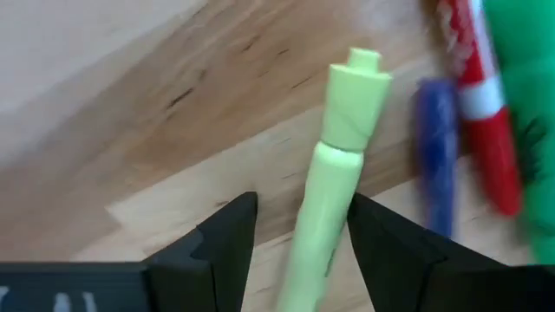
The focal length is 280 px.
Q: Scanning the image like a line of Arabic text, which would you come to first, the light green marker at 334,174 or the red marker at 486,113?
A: The red marker.
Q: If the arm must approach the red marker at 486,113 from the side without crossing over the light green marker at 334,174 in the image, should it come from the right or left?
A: Right.
